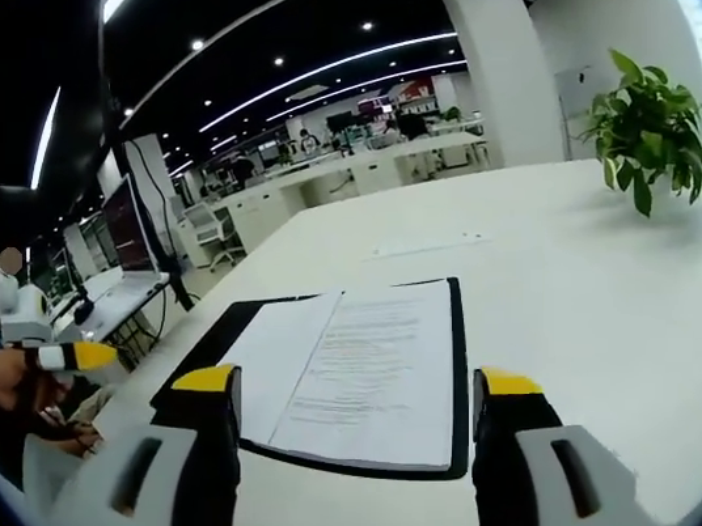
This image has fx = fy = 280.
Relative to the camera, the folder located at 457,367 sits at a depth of 279 millimeters.
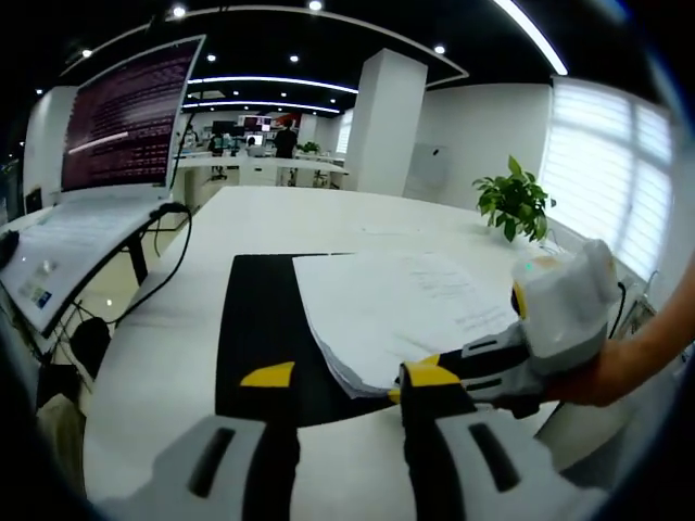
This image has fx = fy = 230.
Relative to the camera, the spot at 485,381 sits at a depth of 122 millimeters.
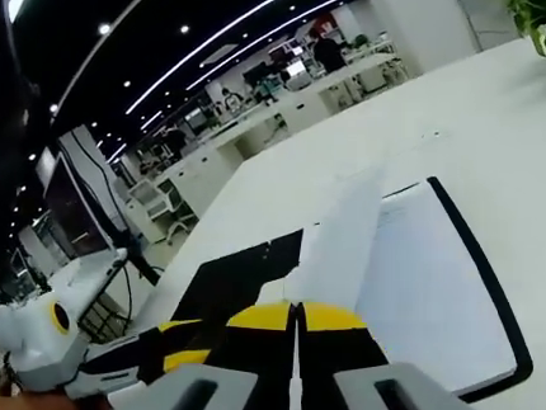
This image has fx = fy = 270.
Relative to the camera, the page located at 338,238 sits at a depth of 370 millimeters.
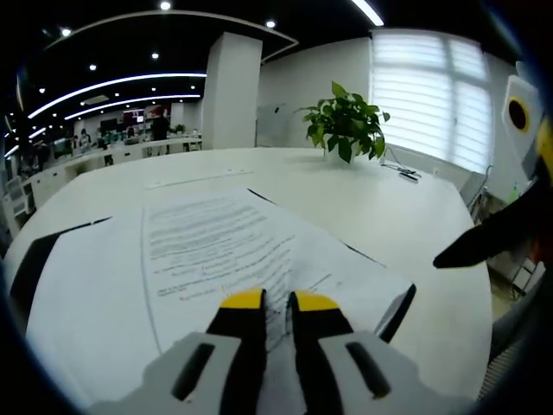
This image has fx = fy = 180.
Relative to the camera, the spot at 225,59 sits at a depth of 1980 millimeters.
